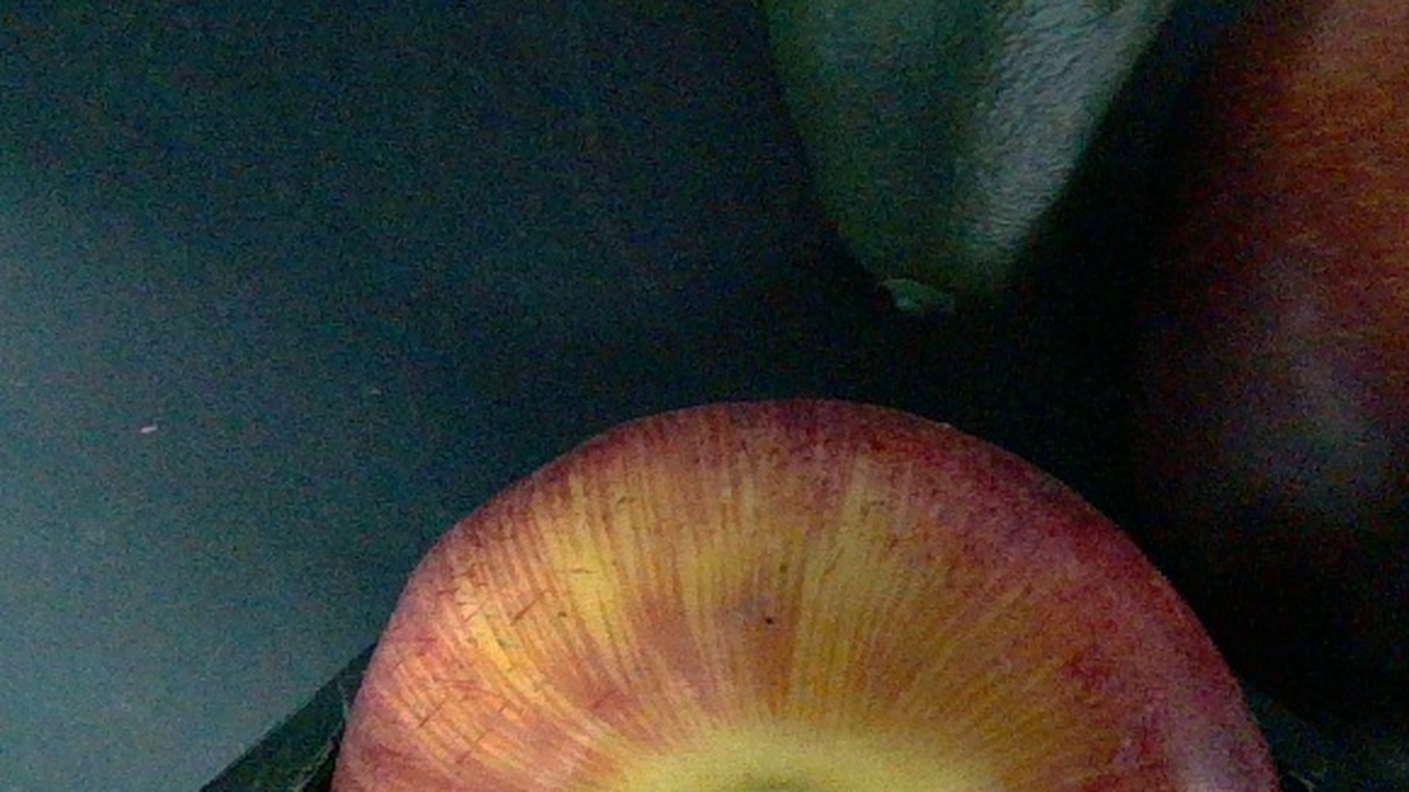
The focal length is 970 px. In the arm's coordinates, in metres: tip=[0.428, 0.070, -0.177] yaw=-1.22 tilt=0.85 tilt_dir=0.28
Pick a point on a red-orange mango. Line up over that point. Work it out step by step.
Red-orange mango: pixel (1334, 326)
Where the gripper would land: (778, 675)
Error right in the picture: about 0.051 m
Error up in the picture: about 0.031 m
Picture right, in the arm's axes = (cos(yaw), sin(yaw)) = (cos(-1.22), sin(-1.22)) = (0.344, -0.939)
Picture up, in the arm's axes = (-sin(yaw), cos(yaw)) = (0.939, 0.344)
Move = error right * picture right + error up * picture up = 0.051 * (0.344, -0.939) + 0.031 * (0.939, 0.344) = (0.047, -0.037) m
New position = tip + move = (0.428, 0.070) + (0.047, -0.037) = (0.475, 0.033) m
Distance to move = sqrt(0.047^2 + (-0.037)^2) = 0.060 m
Lined up to begin with (within 0.02 m)? 0.060 >= 0.02, so no
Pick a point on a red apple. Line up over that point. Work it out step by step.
Red apple: pixel (788, 713)
Where the gripper would land: (778, 675)
Error right in the picture: about -0.005 m
Error up in the picture: about -0.007 m
Picture right, in the arm's axes = (cos(yaw), sin(yaw)) = (cos(-1.22), sin(-1.22)) = (0.344, -0.939)
Picture up, in the arm's axes = (-sin(yaw), cos(yaw)) = (0.939, 0.344)
Move = error right * picture right + error up * picture up = -0.005 * (0.344, -0.939) + (-0.007) * (0.939, 0.344) = (-0.008, 0.002) m
New position = tip + move = (0.428, 0.070) + (-0.008, 0.002) = (0.420, 0.072) m
Distance to move = sqrt((-0.008)^2 + 0.002^2) = 0.008 m
Lined up to begin with (within 0.02 m)? 0.008 < 0.02, so yes
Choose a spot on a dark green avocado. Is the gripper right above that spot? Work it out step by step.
Dark green avocado: pixel (970, 59)
Where the gripper would land: (778, 675)
Error right in the picture: about 0.016 m
Error up in the picture: about 0.058 m
Picture right, in the arm's axes = (cos(yaw), sin(yaw)) = (cos(-1.22), sin(-1.22)) = (0.344, -0.939)
Picture up, in the arm's axes = (-sin(yaw), cos(yaw)) = (0.939, 0.344)
Move = error right * picture right + error up * picture up = 0.016 * (0.344, -0.939) + 0.058 * (0.939, 0.344) = (0.060, 0.005) m
New position = tip + move = (0.428, 0.070) + (0.060, 0.005) = (0.488, 0.075) m
Distance to move = sqrt(0.060^2 + 0.005^2) = 0.060 m
Lined up (within 0.02 m)? 0.060 >= 0.02, so no
